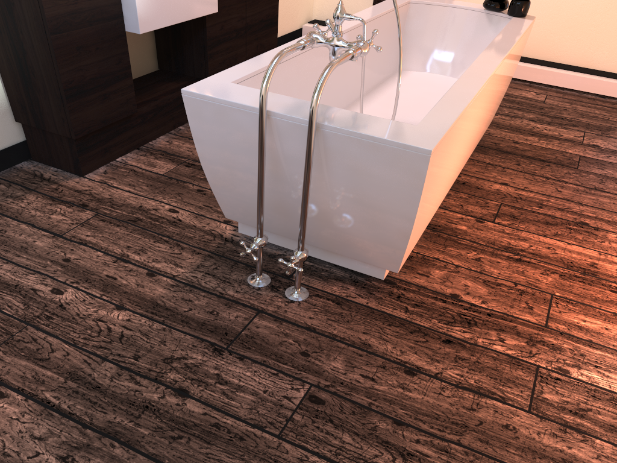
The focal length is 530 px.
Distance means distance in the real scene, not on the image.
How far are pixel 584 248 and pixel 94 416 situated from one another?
202 centimetres

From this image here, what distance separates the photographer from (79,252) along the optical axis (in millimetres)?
2038

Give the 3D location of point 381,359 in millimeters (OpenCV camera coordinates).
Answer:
(234, 339, 1707)

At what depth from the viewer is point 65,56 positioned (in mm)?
2175

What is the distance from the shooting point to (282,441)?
1.45m

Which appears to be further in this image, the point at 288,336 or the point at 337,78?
the point at 337,78

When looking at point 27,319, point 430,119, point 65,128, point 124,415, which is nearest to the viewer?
point 124,415

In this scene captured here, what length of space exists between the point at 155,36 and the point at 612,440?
9.79 feet

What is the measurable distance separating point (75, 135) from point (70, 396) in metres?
1.30

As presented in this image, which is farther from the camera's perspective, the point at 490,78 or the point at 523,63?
the point at 523,63

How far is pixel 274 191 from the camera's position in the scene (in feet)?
5.96

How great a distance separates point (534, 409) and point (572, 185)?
1.61 meters

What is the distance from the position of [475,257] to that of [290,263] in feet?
2.87

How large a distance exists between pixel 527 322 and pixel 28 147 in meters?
2.37

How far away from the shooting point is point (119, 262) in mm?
2006

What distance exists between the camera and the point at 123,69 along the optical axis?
2488mm

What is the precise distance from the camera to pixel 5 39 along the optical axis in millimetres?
2199

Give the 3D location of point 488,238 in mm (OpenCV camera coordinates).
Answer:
(782, -63, 2314)

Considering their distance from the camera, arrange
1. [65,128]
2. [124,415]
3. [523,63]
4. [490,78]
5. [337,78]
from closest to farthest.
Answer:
[124,415]
[490,78]
[65,128]
[337,78]
[523,63]

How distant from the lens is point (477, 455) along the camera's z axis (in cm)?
146

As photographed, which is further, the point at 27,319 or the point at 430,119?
the point at 27,319

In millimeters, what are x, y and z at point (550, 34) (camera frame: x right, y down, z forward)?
(1881, -1696, 4151)

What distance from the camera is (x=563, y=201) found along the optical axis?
2.63 metres
